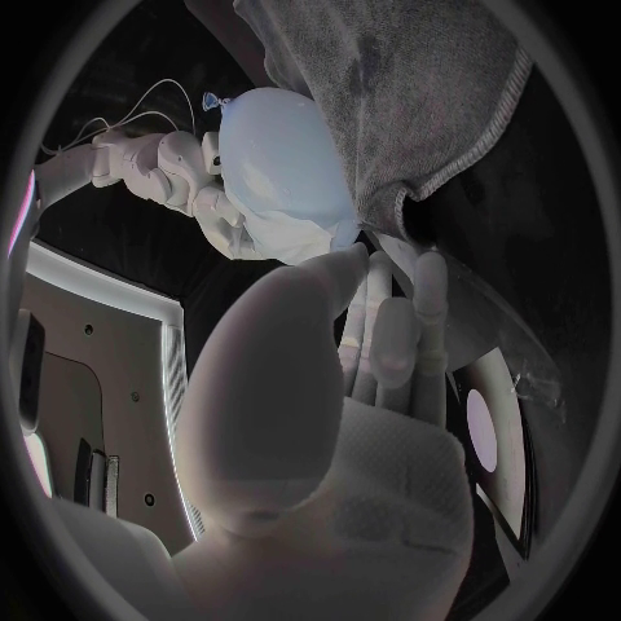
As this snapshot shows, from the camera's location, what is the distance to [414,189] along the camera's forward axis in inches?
3.11

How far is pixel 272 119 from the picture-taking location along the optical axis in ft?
0.364

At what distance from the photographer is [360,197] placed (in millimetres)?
106

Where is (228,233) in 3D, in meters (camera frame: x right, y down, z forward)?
(-0.133, -0.099, 0.247)

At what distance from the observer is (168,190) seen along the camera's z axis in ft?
0.684

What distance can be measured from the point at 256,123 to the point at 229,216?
12.2 cm

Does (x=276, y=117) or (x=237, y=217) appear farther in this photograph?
(x=237, y=217)

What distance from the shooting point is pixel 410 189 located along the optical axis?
0.079 metres

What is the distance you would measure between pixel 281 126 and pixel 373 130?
8.1cm

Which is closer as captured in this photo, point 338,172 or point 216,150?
point 338,172

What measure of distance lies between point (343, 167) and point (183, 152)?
26.8 cm

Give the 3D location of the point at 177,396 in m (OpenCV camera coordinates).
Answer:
(-1.136, 0.572, 1.152)

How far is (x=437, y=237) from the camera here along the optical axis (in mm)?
111

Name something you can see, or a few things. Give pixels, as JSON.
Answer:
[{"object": "balloon", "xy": [278, 163]}]

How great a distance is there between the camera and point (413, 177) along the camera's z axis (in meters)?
0.075

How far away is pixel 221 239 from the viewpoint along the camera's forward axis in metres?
0.249

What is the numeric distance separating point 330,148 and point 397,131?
66 millimetres

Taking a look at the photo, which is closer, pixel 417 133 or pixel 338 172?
pixel 417 133
